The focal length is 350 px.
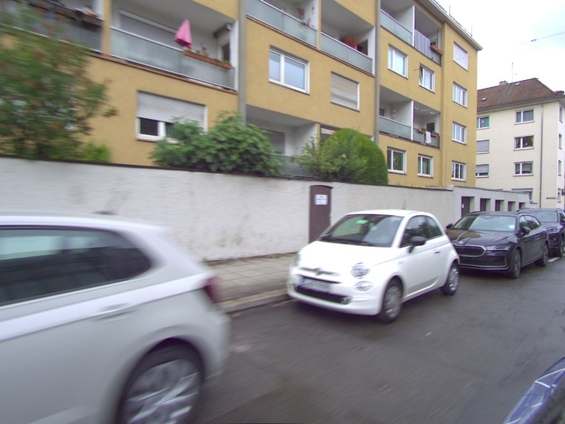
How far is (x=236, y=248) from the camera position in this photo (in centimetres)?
856

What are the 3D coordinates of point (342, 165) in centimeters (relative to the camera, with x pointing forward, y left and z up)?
(1151, -192, 144)

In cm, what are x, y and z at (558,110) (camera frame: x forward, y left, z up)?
(3944, -2985, 1063)

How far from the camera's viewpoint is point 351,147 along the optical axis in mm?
11802

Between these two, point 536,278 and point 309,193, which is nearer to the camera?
point 536,278

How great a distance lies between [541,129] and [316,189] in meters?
41.7

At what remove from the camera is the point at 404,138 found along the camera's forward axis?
69.9 ft

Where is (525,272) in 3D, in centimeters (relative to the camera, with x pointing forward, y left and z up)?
(885, -589, -141)

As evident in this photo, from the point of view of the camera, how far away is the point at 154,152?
7569 millimetres

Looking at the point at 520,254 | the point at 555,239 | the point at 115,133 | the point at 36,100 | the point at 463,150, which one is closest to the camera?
the point at 36,100

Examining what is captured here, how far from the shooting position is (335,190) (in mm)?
11321

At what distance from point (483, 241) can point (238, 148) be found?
231 inches

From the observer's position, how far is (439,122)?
25.5m

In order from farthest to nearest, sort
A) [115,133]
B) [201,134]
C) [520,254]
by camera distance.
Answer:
[115,133], [520,254], [201,134]

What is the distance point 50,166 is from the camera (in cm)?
573

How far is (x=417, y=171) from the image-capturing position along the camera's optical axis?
892 inches

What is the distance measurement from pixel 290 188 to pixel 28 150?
20.2 feet

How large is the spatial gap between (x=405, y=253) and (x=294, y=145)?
12118mm

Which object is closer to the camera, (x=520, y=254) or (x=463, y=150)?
(x=520, y=254)

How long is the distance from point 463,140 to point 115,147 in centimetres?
2605

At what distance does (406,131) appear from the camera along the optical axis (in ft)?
73.5

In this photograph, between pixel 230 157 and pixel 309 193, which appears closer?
pixel 230 157

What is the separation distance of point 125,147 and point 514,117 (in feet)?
152
